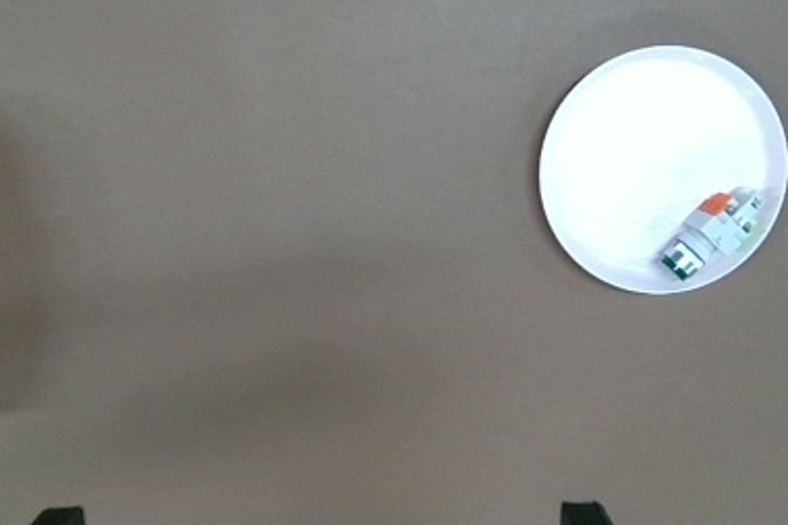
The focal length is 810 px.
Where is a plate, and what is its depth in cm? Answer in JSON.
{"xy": [666, 129], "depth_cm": 60.4}
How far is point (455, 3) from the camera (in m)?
0.600
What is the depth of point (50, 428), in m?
0.653
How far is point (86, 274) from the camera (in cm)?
63.5
